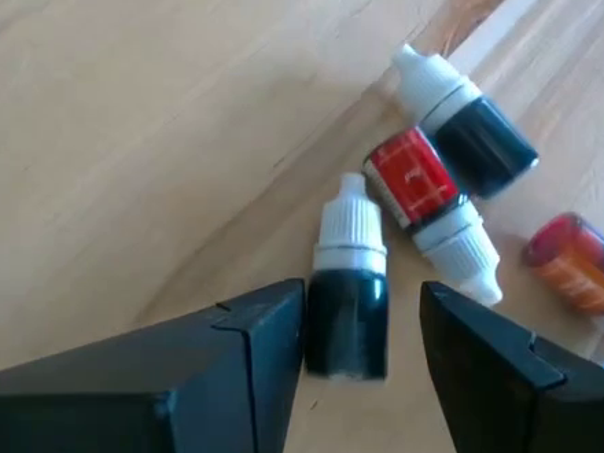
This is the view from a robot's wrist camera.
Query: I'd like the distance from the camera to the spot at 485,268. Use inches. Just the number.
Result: 4.3
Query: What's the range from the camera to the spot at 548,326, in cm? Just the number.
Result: 12.0
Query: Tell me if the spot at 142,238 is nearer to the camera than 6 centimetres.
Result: nope
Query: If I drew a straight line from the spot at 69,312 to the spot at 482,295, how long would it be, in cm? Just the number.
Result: 10.0
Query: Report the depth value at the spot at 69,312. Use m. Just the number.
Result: 0.104
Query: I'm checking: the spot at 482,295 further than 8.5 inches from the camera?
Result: nope
